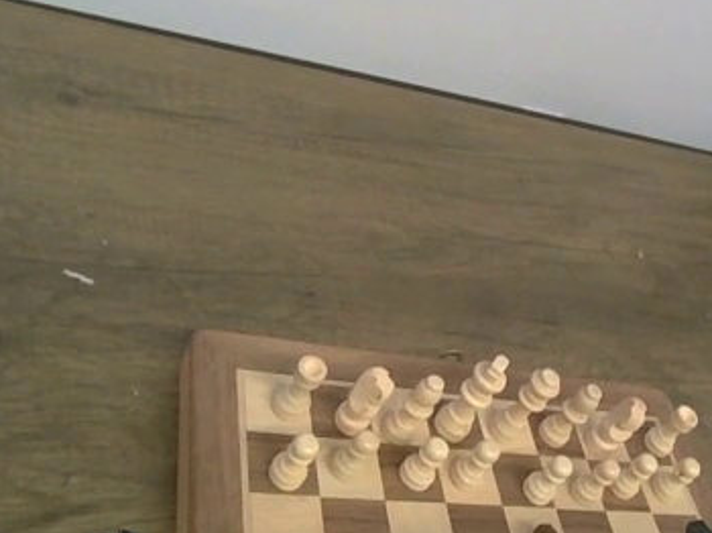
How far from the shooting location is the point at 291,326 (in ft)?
1.430

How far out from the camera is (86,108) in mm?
496

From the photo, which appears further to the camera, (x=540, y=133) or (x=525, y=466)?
(x=540, y=133)

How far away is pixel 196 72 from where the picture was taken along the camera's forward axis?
566 millimetres

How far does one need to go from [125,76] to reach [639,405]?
0.379m

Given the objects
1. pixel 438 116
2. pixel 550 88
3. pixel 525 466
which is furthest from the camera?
pixel 550 88

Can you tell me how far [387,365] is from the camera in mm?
408

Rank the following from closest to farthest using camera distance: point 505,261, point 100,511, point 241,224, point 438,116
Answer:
1. point 100,511
2. point 241,224
3. point 505,261
4. point 438,116

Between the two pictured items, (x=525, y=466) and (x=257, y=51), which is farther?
(x=257, y=51)

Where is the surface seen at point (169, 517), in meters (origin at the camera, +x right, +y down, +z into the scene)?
(-0.078, 0.105, 0.337)

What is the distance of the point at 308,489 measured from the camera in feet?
1.115

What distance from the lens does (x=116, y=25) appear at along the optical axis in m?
0.568

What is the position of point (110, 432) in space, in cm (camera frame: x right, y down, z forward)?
(-10.7, 7.3, 35.4)

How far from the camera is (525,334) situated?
505 millimetres

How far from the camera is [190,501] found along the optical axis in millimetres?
319

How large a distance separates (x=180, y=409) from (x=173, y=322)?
0.173ft

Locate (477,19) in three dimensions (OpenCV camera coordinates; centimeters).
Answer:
(10.3, -21.1, 67.9)

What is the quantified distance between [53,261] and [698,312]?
1.511ft

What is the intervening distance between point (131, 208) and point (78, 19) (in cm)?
18.2

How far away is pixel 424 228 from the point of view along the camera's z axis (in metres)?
0.541

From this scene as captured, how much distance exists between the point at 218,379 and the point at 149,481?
52 mm

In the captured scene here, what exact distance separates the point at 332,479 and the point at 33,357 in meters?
0.145

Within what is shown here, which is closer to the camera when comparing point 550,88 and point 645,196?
point 645,196
